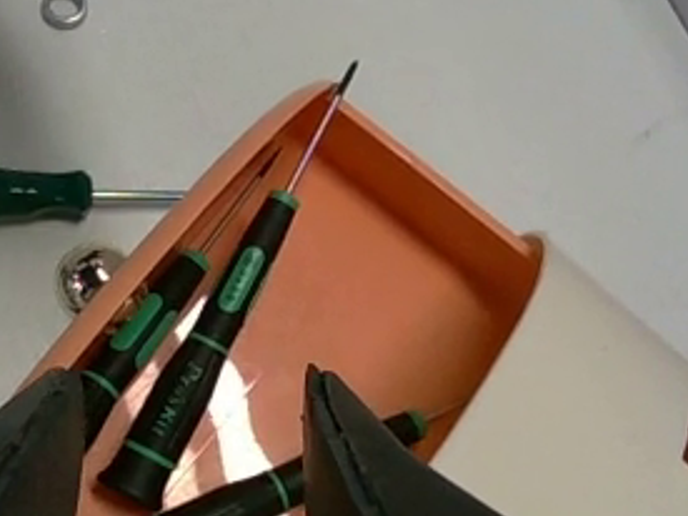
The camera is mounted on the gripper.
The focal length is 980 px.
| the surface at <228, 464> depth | 27.6 cm |
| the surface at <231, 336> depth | 27.7 cm |
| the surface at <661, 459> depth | 24.6 cm |
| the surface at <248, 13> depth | 54.9 cm |
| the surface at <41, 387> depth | 13.1 cm |
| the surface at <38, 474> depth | 11.1 cm |
